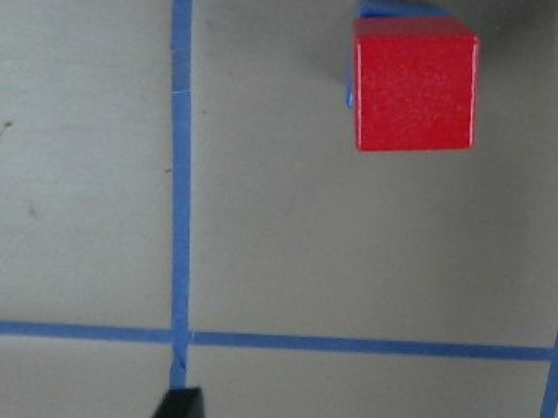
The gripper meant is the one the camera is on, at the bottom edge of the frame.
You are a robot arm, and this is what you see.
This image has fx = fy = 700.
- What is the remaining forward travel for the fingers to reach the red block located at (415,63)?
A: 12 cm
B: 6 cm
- A
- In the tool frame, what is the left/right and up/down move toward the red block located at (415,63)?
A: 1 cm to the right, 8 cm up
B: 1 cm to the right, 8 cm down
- A
